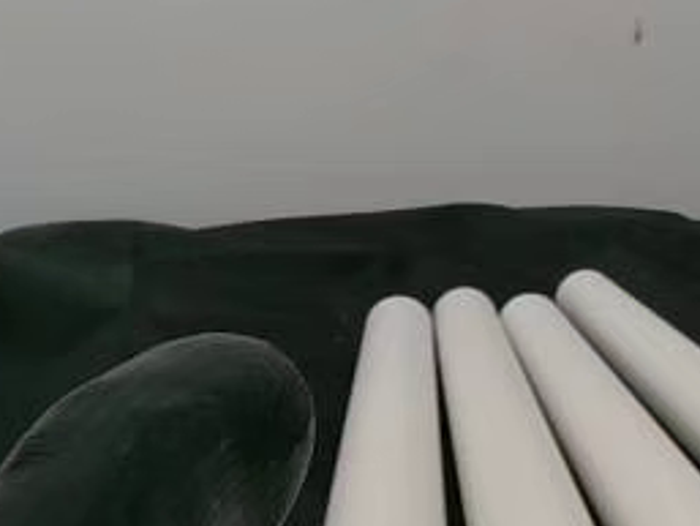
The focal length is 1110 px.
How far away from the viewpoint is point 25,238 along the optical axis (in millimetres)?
574

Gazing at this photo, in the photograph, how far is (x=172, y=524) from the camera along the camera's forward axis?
7.5 centimetres

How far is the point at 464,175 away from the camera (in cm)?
61.5

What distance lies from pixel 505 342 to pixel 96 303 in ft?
0.763

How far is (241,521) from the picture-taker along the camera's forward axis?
8.6cm

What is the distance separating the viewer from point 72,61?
0.571 metres

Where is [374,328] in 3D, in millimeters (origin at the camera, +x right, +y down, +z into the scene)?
(9, 22, 389)

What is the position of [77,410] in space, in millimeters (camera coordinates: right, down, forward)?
(-18, 10, 80)

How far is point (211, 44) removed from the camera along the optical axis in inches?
22.81

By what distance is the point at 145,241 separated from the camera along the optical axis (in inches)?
22.95

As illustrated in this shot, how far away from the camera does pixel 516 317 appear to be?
0.380 meters

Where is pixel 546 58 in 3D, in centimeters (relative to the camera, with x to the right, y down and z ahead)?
(11.0, -11.5, 60.7)

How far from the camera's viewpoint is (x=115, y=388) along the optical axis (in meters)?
0.083
